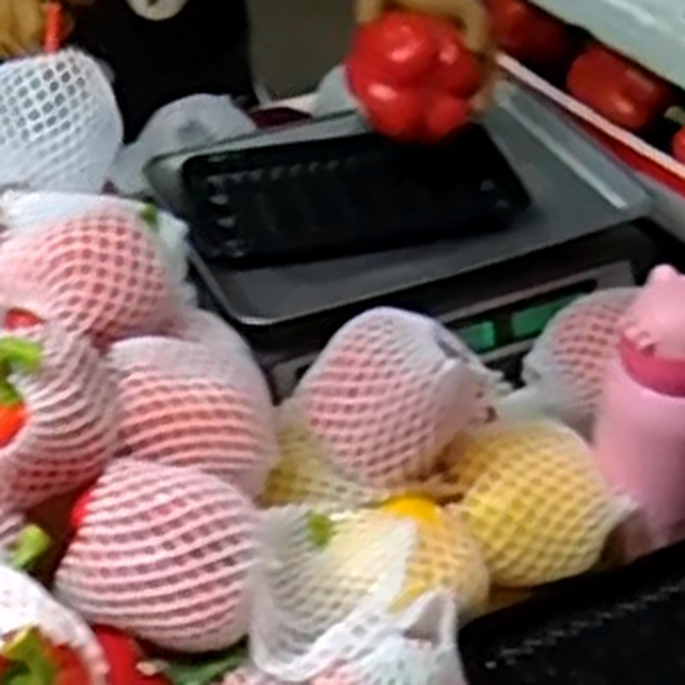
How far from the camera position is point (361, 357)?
2.473ft

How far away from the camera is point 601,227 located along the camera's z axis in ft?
3.159

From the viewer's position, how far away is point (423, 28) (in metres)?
0.912

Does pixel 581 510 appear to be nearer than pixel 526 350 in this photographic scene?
Yes

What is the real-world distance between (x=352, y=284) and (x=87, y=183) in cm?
20.9

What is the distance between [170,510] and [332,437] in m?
0.133

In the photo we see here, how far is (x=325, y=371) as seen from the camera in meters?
0.764

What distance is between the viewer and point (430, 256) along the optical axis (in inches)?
36.91

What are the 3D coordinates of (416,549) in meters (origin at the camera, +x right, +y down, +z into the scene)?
(0.041, 0.115, 0.732)

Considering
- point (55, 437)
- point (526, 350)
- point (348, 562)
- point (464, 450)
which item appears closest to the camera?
point (55, 437)

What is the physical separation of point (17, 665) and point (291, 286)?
0.398 m

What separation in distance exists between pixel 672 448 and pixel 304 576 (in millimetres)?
225

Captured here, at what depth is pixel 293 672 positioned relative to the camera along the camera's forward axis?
0.677 meters

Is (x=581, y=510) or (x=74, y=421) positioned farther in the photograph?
(x=581, y=510)

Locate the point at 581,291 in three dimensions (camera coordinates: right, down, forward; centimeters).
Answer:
(17.4, -3.8, 95.6)

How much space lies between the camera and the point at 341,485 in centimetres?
76.5

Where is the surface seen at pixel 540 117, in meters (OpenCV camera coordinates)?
(0.160, -0.182, 1.058)

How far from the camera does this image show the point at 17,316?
75.3cm

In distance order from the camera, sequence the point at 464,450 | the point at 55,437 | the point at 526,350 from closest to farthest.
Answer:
the point at 55,437, the point at 464,450, the point at 526,350

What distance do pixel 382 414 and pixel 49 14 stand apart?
0.395 metres

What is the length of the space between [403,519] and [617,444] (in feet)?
0.465

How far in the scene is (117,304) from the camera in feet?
2.500
